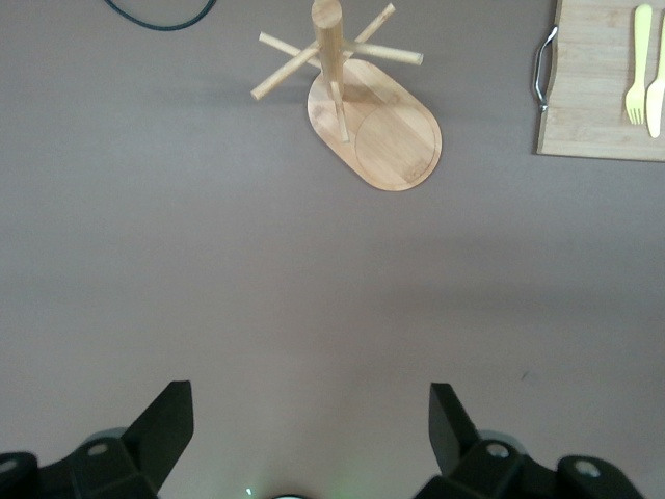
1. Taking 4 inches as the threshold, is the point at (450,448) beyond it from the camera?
yep
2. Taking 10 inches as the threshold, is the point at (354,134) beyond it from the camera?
yep
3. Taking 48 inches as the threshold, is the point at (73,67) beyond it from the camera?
nope
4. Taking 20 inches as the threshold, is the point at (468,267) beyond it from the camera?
yep
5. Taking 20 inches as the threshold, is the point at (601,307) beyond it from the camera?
yep
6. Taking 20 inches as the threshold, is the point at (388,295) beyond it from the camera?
yep
